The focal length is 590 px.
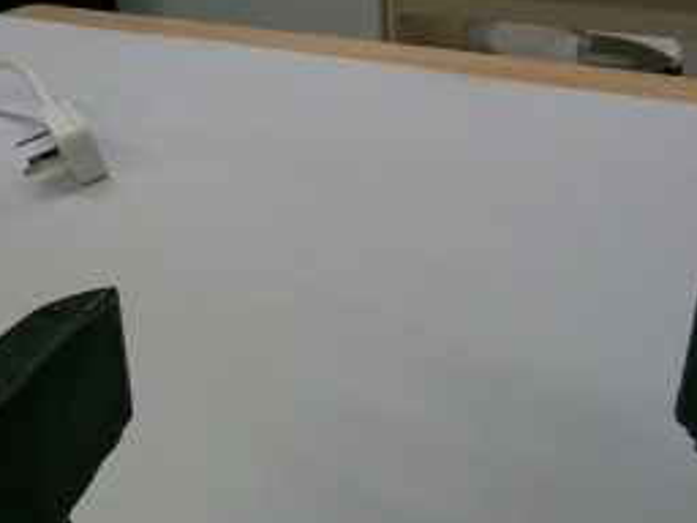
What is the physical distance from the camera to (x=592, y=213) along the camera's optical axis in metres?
0.262

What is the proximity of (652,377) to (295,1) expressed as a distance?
4.897 ft

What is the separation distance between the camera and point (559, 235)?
0.825 ft

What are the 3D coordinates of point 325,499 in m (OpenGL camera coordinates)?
(-0.006, -0.066, -0.164)

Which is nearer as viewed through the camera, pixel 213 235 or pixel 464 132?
pixel 213 235

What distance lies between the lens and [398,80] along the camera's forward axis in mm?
396

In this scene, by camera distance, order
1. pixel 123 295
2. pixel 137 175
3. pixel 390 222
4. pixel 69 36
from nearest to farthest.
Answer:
1. pixel 123 295
2. pixel 390 222
3. pixel 137 175
4. pixel 69 36

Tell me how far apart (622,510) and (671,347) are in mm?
68

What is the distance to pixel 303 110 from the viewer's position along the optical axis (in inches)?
14.40

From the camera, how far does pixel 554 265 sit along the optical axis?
0.236m

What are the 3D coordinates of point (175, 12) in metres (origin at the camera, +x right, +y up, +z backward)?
(-0.475, 0.686, -1.630)

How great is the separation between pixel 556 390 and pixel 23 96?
1.314 ft

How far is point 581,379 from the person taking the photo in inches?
7.49

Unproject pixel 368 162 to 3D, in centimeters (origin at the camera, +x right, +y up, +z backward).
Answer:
(1.1, 5.2, -31.1)

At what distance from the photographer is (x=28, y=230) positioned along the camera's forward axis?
0.918ft

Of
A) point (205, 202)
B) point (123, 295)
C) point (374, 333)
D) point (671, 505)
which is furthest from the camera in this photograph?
point (205, 202)

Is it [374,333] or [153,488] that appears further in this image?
[374,333]

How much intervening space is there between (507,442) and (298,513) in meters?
0.064

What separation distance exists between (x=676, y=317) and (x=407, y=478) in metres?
0.116

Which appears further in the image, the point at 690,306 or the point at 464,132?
the point at 464,132

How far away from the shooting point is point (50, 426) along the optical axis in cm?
7.2

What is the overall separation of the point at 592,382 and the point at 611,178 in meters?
0.132

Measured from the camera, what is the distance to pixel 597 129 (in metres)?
0.324
